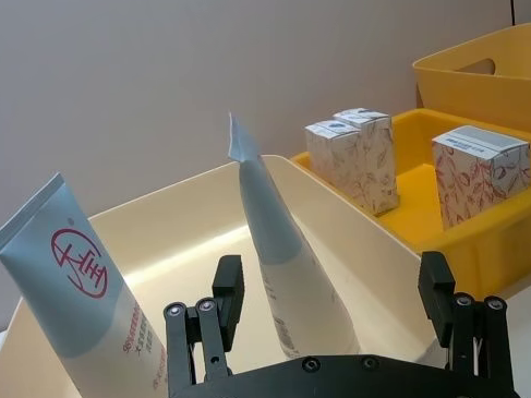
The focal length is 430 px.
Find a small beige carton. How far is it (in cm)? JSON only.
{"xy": [482, 165], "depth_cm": 28.0}
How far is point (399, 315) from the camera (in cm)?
30.0
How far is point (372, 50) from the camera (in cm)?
50.6
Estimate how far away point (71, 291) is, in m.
0.189
